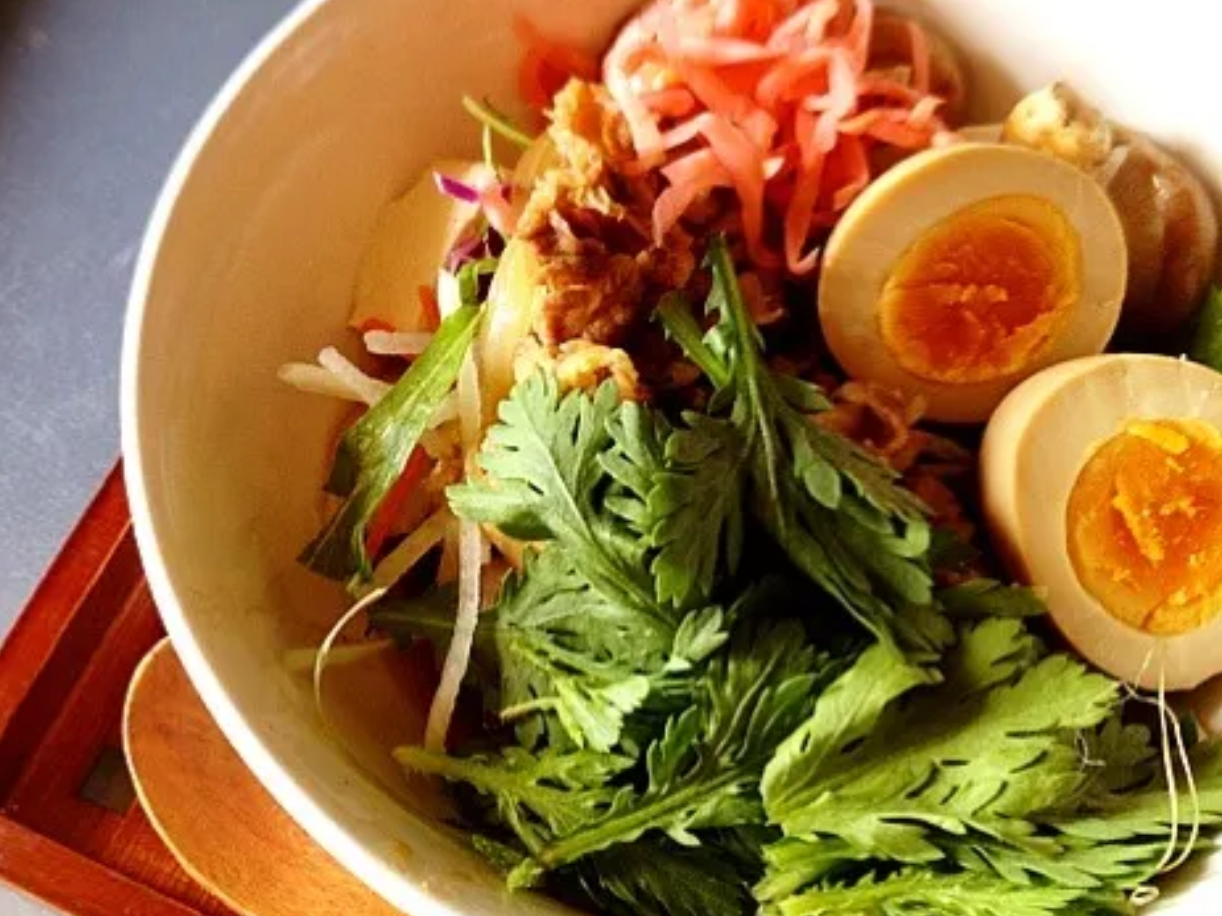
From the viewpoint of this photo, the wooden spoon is 360 mm away.
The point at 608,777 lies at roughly 331 mm from the camera.
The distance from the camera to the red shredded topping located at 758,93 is 380 mm.
